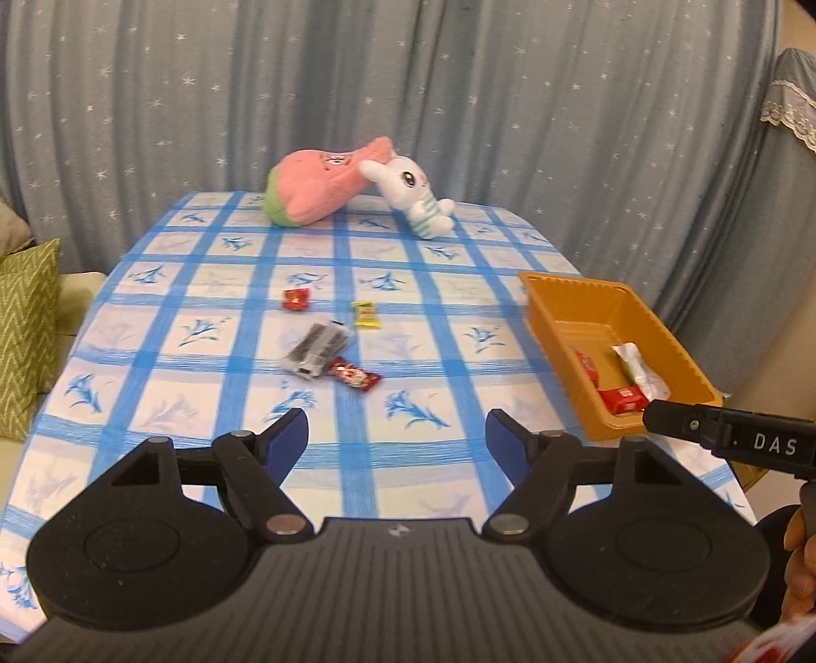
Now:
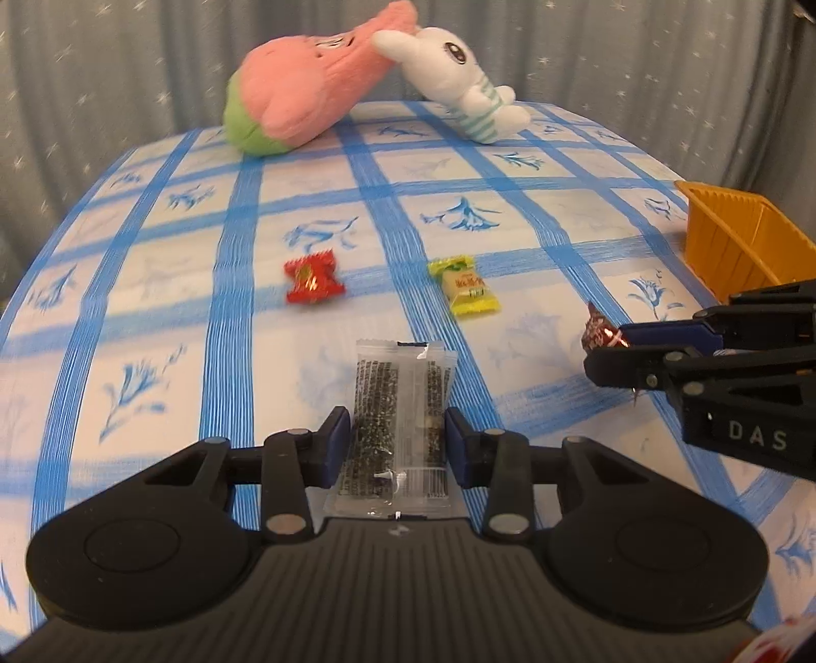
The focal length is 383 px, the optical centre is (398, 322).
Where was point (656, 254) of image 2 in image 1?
[504, 316]
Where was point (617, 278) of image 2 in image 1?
[463, 325]
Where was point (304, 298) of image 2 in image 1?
[290, 307]
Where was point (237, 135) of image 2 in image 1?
[270, 210]
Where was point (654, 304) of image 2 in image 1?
[480, 341]
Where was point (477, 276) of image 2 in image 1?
[373, 311]
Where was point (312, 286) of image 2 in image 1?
[295, 301]
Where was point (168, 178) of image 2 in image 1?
[222, 225]
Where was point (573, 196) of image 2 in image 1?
[463, 278]
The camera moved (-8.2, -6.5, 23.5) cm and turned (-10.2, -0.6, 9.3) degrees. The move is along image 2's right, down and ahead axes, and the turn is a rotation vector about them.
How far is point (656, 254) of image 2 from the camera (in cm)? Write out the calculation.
Same point in image 1: (504, 316)
Lens distortion: too large to triangulate
Depth ~ 27.3 cm
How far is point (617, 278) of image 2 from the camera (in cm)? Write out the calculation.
Same point in image 1: (463, 325)
Lens distortion: too large to triangulate
Depth ~ 24.8 cm
